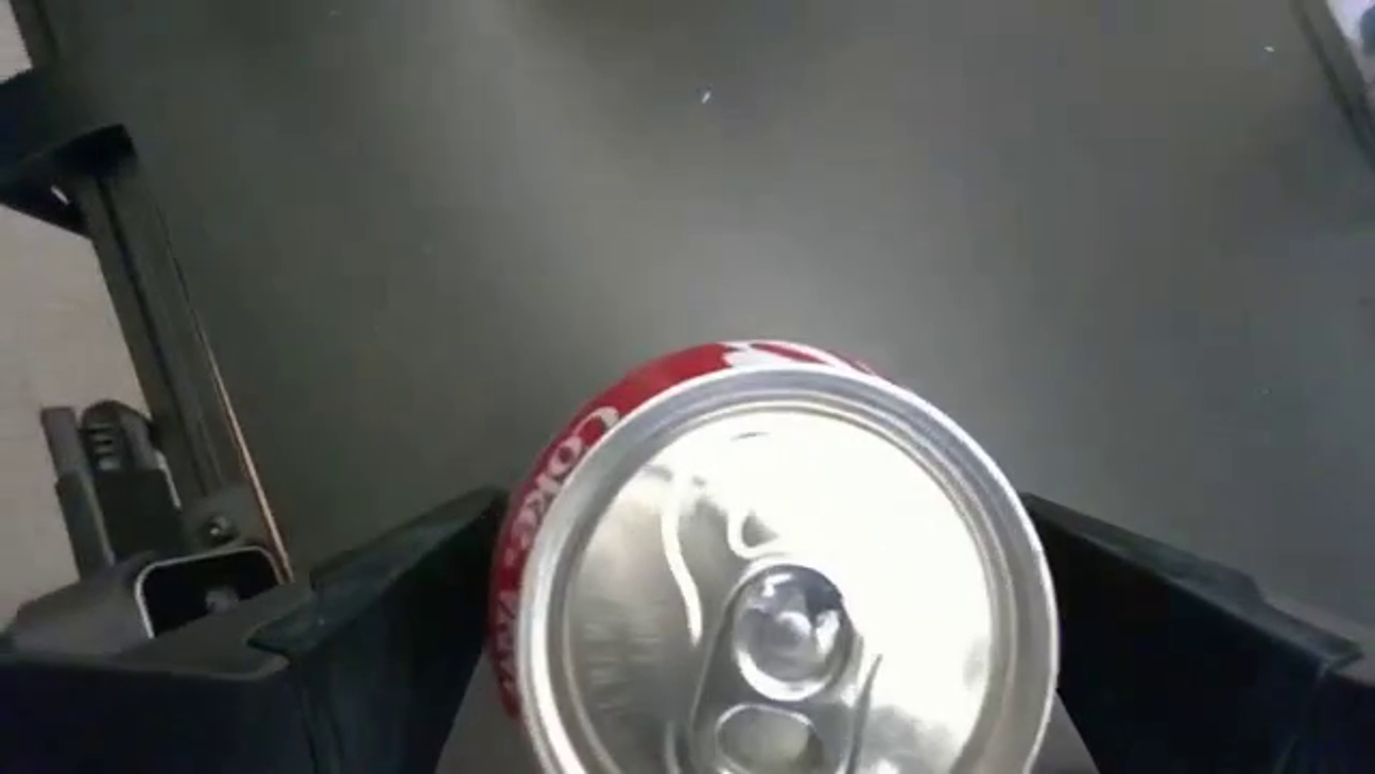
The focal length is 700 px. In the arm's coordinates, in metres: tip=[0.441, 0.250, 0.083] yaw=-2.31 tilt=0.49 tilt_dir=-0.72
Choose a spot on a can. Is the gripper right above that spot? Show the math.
Can: at (776, 598)
Going straight down, the gripper lands at: (753, 510)
Offset right in the image ~ 0.000 m
Offset up in the image ~ -0.007 m
Image right, in the arm's axes = (cos(yaw), sin(yaw)) = (cos(-2.31), sin(-2.31)) = (-0.674, -0.739)
Image up, in the arm's axes = (-sin(yaw), cos(yaw)) = (0.739, -0.674)
Move = offset right * image right + offset up * image up = 0.000 * (-0.674, -0.739) + (-0.007) * (0.739, -0.674) = (-0.005, 0.005) m
Goal = tip + move = (0.441, 0.250) + (-0.005, 0.005) = (0.436, 0.255) m
Distance to move = sqrt((-0.005)**2 + 0.005**2) = 0.007 m
Lined up (within 0.02 m)? 0.007 < 0.02, so yes
